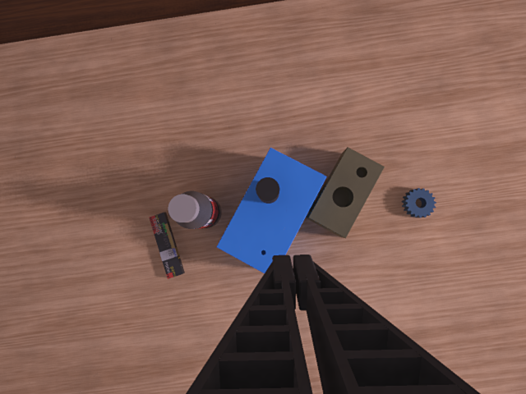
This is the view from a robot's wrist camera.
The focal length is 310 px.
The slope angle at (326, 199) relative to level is 0 deg.
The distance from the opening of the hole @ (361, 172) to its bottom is 1.6 cm.
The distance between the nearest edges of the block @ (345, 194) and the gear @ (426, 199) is 4.9 cm.
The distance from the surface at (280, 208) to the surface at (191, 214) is 10.6 cm.
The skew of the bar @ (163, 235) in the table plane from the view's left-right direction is 71 deg.
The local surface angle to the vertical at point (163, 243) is 90 deg.
